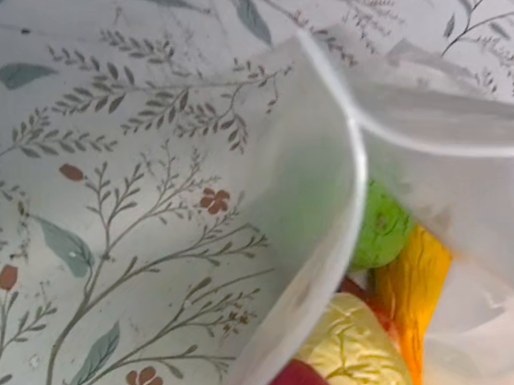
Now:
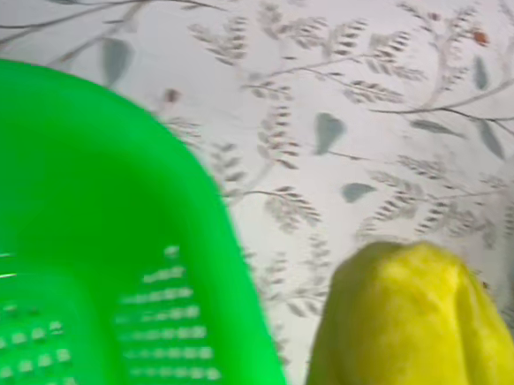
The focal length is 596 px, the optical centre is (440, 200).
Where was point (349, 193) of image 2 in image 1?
[10, 76]
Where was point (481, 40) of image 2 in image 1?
out of view
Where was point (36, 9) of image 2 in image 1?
out of view
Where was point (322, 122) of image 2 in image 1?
out of view
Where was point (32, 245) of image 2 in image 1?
out of view
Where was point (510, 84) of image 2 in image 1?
out of view
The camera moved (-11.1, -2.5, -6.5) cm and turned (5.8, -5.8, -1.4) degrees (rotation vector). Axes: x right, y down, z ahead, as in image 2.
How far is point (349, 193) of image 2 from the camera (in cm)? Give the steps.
Match in image 1: (10, 76)
Lens distortion: small, but non-square pixels can throw off triangulation
Estimated depth ≈ 35.7 cm
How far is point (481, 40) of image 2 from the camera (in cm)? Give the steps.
Match in image 1: out of view, so can't triangulate
Estimated depth ≈ 48.0 cm
